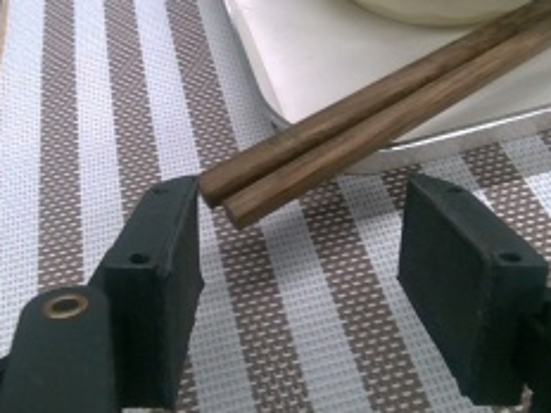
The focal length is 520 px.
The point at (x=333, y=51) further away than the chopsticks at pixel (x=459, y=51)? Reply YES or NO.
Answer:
YES
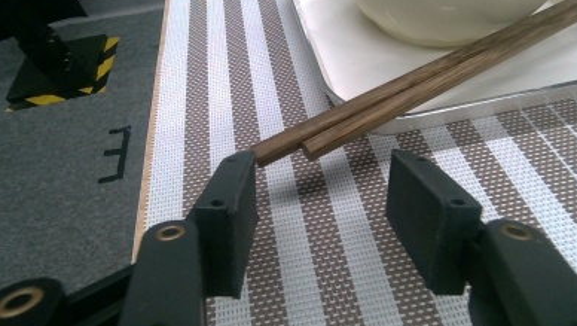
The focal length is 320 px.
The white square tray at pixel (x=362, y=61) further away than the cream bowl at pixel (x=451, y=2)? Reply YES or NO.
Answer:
YES
